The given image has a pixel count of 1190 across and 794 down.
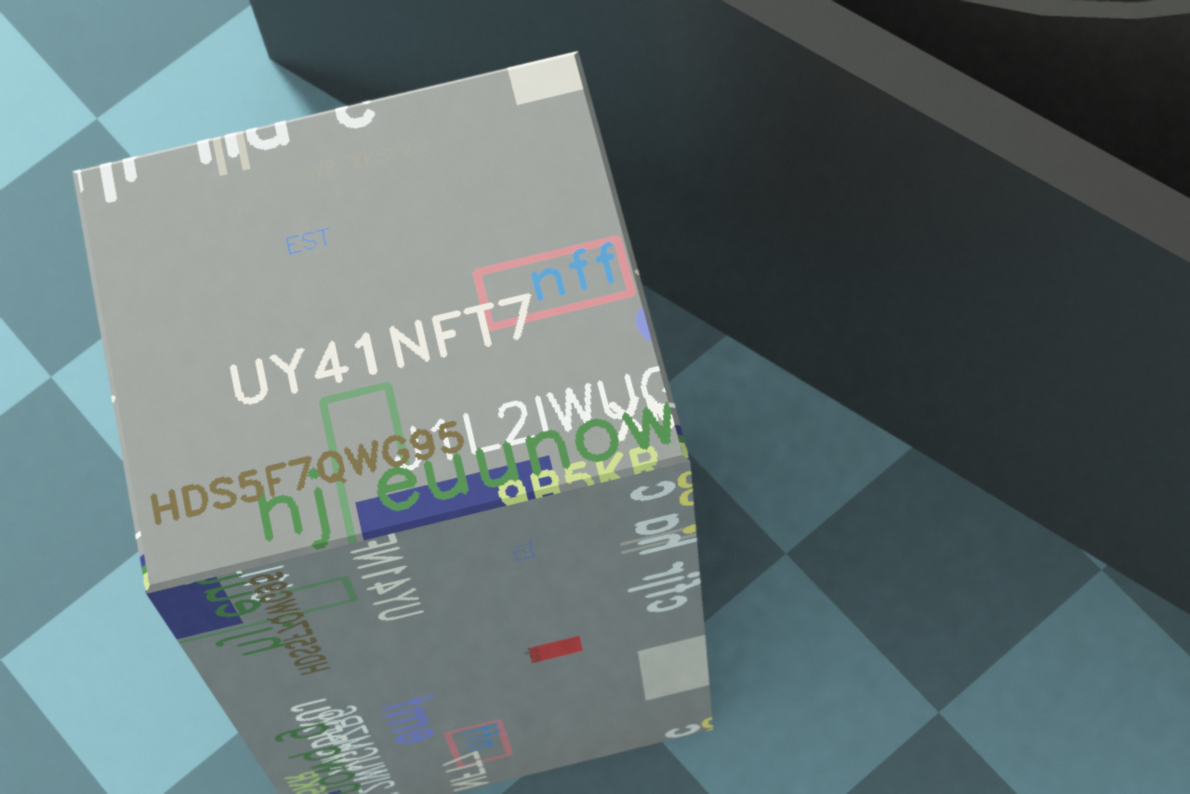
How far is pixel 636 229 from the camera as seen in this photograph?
485 mm

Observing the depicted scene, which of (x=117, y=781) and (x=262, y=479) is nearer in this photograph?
(x=262, y=479)

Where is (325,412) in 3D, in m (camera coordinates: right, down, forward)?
(-0.037, 0.002, 0.359)

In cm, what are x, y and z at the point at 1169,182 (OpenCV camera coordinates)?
(10.2, -3.8, 46.4)

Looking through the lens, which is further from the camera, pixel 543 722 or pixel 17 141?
pixel 17 141

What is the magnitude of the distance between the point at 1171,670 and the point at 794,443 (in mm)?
80

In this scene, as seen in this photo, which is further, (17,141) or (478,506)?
(17,141)

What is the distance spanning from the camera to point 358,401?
35.9cm

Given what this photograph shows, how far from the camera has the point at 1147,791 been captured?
0.459 metres

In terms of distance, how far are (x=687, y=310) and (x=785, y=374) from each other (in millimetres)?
23

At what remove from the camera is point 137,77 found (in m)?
0.533

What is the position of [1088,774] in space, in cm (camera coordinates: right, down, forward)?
(8.7, 6.7, 46.1)

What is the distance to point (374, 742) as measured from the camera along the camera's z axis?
43.0 cm

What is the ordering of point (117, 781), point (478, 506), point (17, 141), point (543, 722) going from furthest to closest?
point (17, 141) → point (117, 781) → point (543, 722) → point (478, 506)

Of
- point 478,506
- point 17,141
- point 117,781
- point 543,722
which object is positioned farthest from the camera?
point 17,141

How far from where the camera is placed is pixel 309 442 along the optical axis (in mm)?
357

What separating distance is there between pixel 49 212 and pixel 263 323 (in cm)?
17.0

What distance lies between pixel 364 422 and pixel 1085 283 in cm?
11.3

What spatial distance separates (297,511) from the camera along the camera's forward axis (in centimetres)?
35.3

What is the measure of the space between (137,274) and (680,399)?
15.1 centimetres

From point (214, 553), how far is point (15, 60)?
0.216 m

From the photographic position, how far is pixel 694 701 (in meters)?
0.451

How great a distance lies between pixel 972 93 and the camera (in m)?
0.381
